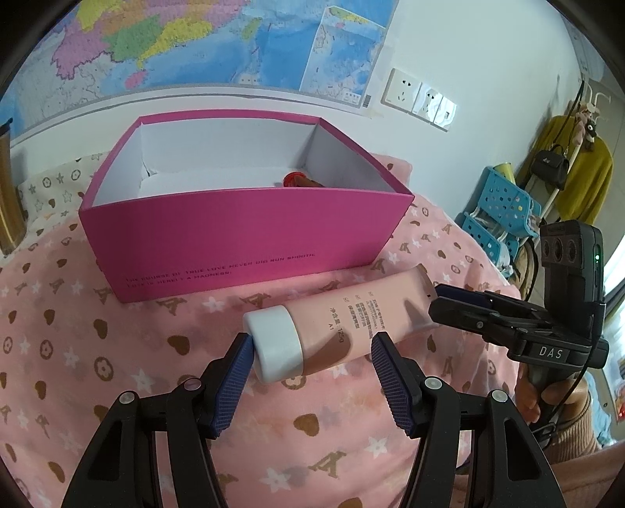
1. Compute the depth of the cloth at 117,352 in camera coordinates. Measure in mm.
137 millimeters.
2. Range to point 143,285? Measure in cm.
16.3 centimeters.
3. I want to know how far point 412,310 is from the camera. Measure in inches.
6.6 inches.
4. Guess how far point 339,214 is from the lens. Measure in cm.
19.7 centimeters.
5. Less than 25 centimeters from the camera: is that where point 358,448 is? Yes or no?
Yes.
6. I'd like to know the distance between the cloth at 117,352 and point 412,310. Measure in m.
0.234 meters.
